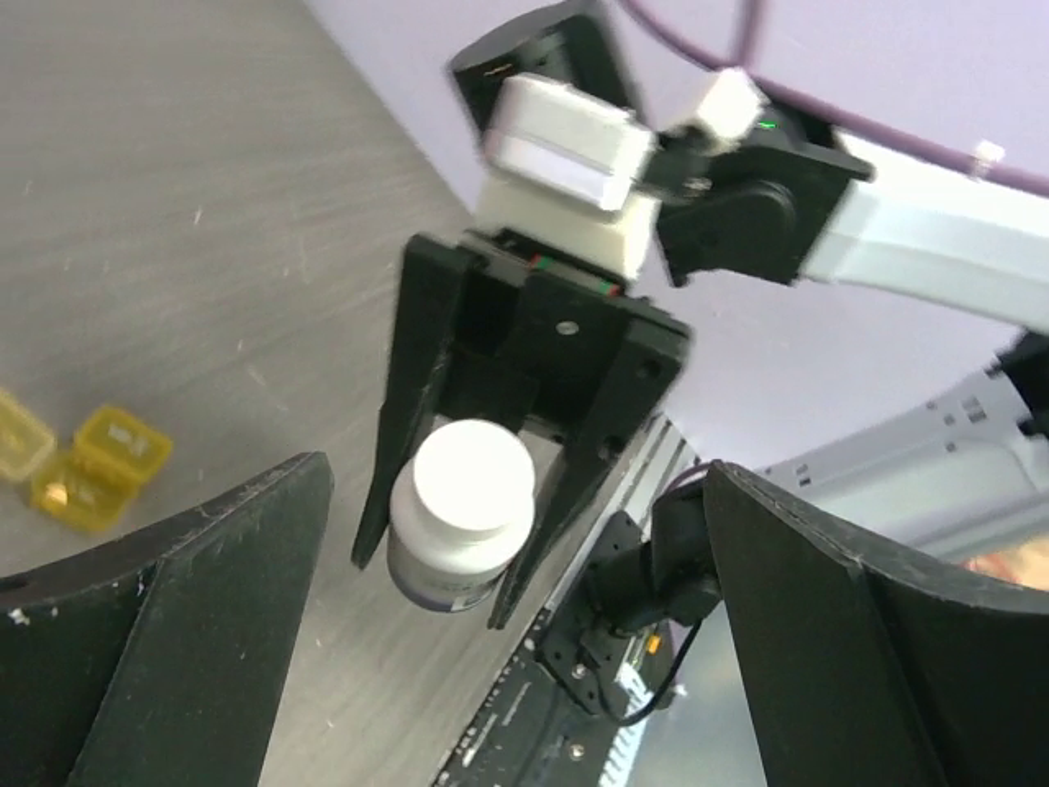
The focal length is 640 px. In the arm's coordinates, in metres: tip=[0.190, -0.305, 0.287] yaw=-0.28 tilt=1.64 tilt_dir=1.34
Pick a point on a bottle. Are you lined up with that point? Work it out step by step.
Bottle: at (464, 492)
Where the gripper would land if it went straight down: (150, 742)
Gap right in the image ~ 0.018 m
Gap up in the image ~ 0.028 m
Image right, in the arm's axes = (cos(yaw), sin(yaw)) = (cos(-0.28), sin(-0.28)) = (0.961, -0.276)
Image up, in the arm's axes = (-sin(yaw), cos(yaw)) = (0.276, 0.961)
Move = gap right * image right + gap up * image up = 0.018 * (0.961, -0.276) + 0.028 * (0.276, 0.961) = (0.025, 0.022) m
New position = tip + move = (0.190, -0.305) + (0.025, 0.022) = (0.215, -0.283) m
Distance to move = sqrt(0.025**2 + 0.022**2) = 0.033 m
Lined up (within 0.02 m)? 0.033 >= 0.02, so no
